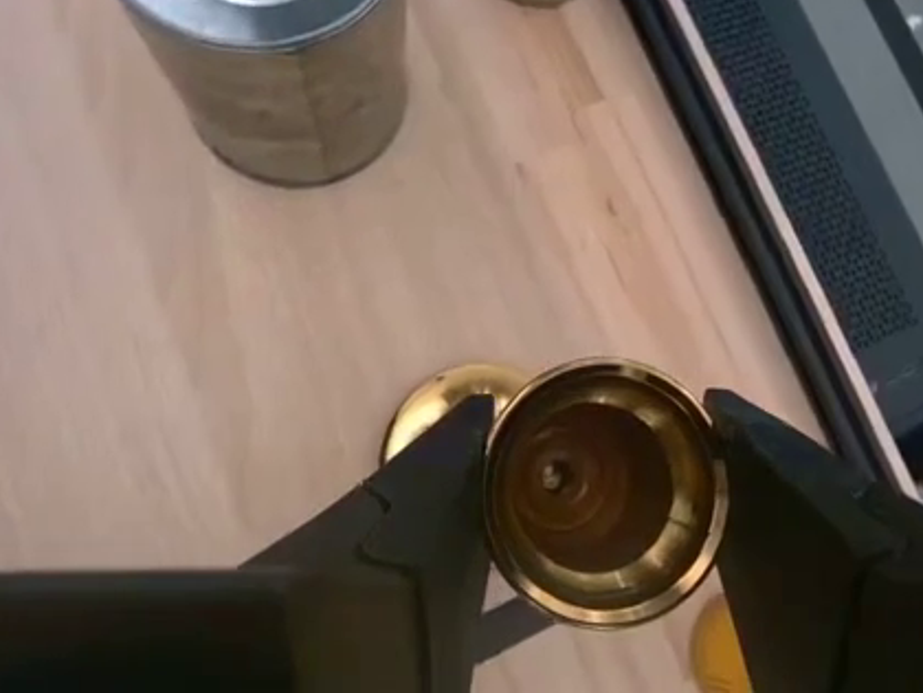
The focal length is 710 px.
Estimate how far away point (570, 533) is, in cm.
9.7
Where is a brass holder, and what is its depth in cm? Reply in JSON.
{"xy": [592, 478], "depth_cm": 10.0}
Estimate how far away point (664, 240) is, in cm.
42.9
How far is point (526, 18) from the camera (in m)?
0.444
